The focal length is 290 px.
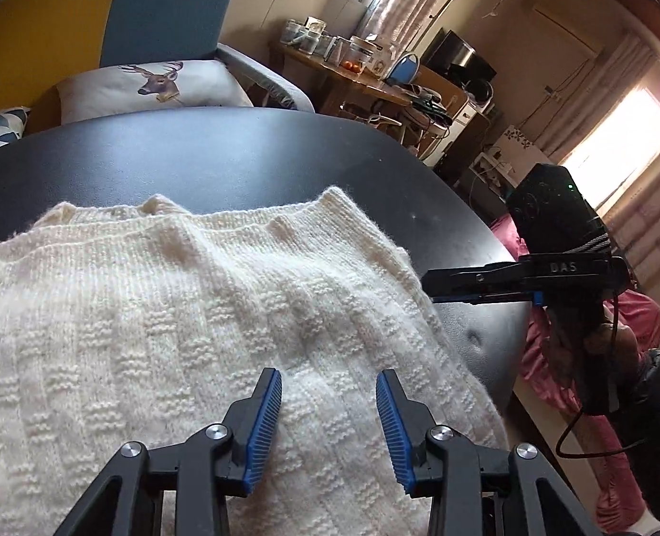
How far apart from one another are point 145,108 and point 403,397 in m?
0.71

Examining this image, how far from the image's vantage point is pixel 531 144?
203.2 cm

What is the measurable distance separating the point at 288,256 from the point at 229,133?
242 millimetres

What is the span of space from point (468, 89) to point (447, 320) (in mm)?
2428

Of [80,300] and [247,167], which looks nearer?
[80,300]

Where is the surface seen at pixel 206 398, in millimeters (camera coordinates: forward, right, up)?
(110, -54, -56)

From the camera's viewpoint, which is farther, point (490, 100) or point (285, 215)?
point (490, 100)

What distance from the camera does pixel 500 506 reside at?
0.05m

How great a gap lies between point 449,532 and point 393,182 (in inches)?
18.38

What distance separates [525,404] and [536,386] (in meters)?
0.11

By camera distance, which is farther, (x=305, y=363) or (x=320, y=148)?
(x=320, y=148)

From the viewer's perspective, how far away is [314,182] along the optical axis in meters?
0.34

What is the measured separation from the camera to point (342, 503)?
103mm

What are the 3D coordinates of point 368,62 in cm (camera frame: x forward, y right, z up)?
(115.3, 18.7, 100.3)

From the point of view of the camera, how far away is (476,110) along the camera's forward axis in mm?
1853

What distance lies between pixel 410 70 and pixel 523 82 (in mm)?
1369

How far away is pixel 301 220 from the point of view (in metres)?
0.24

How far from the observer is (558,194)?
6.70 inches

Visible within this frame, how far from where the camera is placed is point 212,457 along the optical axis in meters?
0.06

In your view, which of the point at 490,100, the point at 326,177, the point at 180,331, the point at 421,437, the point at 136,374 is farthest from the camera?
the point at 490,100

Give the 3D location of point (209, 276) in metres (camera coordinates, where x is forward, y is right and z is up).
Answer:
(0.152, -0.066, -0.004)

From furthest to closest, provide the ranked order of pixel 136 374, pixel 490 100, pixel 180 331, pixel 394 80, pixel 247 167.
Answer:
pixel 490 100
pixel 394 80
pixel 247 167
pixel 180 331
pixel 136 374

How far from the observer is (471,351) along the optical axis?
27.2 centimetres
